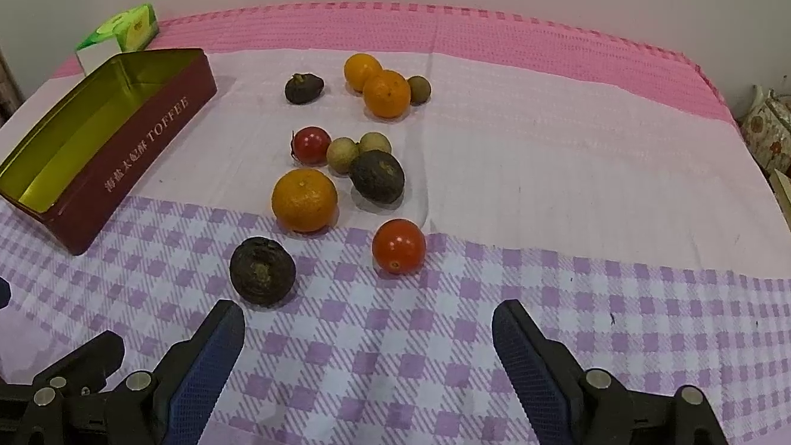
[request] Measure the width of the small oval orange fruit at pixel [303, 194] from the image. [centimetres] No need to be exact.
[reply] Just about 4 cm.
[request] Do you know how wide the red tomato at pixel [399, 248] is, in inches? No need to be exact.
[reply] Around 1 in across.
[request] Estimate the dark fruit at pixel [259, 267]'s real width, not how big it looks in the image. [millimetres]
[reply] About 39 mm.
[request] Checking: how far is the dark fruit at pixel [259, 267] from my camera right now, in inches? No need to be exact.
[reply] Roughly 8 in.
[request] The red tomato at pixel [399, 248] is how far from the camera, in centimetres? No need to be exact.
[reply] About 20 cm.
